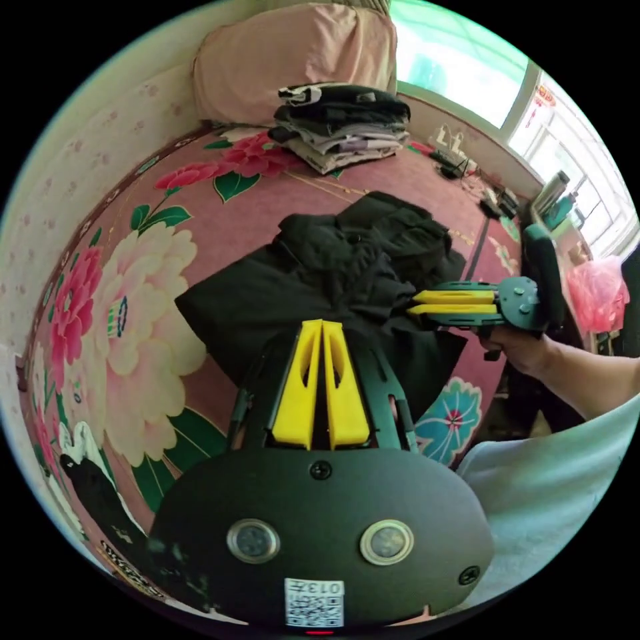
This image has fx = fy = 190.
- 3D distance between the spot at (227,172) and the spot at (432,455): 92 centimetres
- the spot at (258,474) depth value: 4 centimetres
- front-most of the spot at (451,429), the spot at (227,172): the spot at (451,429)
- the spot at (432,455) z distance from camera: 24 centimetres
